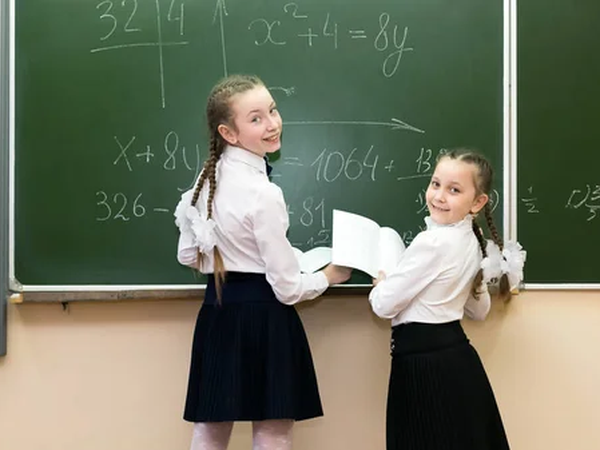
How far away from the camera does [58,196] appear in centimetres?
216

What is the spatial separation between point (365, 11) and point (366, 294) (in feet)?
3.22

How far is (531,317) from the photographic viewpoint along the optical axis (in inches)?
84.9

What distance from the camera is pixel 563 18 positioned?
2110 mm

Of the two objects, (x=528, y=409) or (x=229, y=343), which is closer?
(x=229, y=343)

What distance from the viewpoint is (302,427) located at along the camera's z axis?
2.21m

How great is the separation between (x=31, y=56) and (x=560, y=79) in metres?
1.83

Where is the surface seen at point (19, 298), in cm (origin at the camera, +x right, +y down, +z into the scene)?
(-94, 25, 211)

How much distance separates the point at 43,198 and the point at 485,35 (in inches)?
64.1

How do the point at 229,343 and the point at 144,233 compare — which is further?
the point at 144,233

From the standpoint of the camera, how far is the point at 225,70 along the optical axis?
83.9 inches

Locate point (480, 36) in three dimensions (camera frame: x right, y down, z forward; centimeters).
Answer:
(63, -65, 211)

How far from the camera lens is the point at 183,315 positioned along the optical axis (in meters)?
2.20

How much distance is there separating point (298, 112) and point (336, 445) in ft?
3.88

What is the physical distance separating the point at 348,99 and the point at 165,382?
3.88 feet

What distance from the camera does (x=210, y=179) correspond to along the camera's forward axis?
71.1 inches

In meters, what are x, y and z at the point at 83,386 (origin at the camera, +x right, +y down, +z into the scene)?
(-0.76, 0.57, 2.21)

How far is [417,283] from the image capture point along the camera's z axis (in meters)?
1.75

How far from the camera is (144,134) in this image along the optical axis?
2.14 m

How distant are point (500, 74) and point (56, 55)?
1.53m
